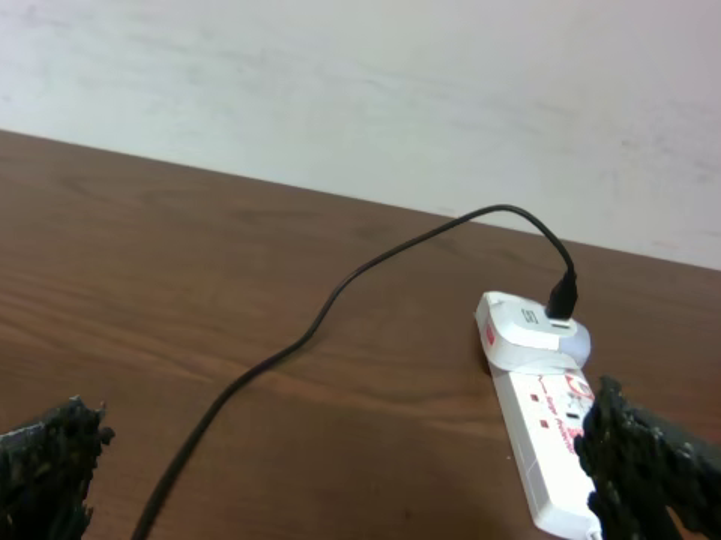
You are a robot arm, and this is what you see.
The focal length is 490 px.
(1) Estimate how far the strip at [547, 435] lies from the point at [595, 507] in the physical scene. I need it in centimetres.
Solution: Roughly 22.8 centimetres.
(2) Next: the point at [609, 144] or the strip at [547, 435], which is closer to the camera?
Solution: Going with the strip at [547, 435].
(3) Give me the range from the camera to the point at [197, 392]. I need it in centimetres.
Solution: 30.2 centimetres or so.
